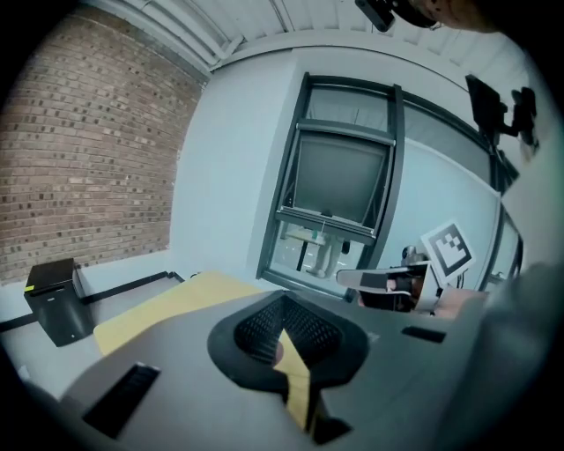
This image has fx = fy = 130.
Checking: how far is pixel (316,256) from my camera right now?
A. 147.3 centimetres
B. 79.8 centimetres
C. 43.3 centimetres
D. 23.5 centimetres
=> A
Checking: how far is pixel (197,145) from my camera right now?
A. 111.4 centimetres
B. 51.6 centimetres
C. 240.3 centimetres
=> A
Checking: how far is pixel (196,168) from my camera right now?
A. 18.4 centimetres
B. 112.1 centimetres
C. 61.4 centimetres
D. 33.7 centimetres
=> B
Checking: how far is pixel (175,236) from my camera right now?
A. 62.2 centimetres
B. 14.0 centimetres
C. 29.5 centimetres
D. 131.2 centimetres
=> D
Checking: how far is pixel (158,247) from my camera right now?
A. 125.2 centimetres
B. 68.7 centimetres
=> A
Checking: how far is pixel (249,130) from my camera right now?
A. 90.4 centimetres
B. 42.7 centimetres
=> A
